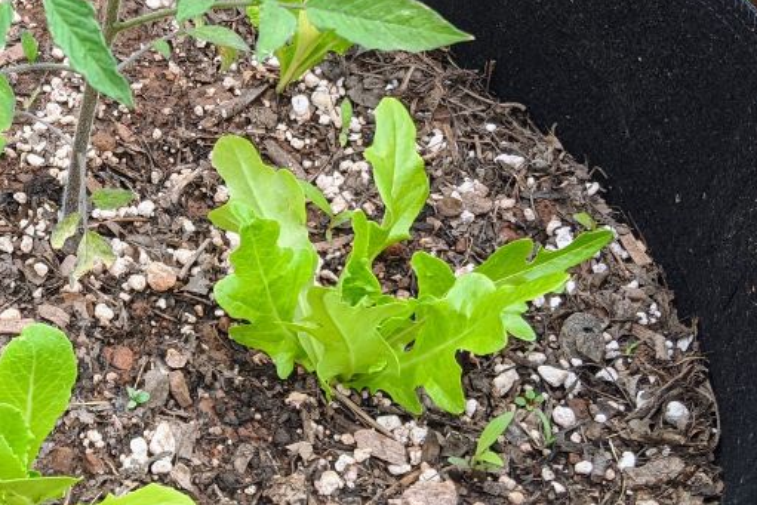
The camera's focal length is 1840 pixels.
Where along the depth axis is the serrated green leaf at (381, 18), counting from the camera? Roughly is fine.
That's 58 cm.
